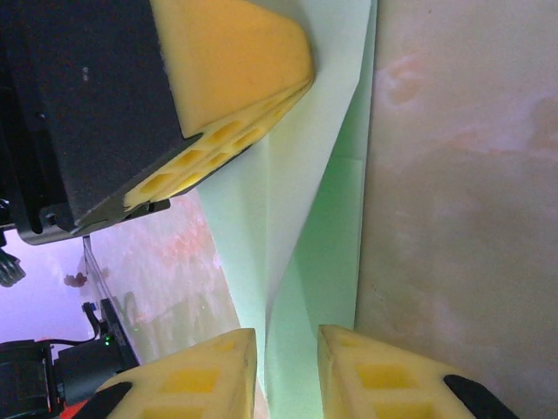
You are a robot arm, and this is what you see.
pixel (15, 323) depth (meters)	0.620
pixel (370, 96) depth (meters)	0.080
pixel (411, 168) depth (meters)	0.074
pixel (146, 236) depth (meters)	0.264
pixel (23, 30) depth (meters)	0.072
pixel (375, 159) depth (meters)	0.081
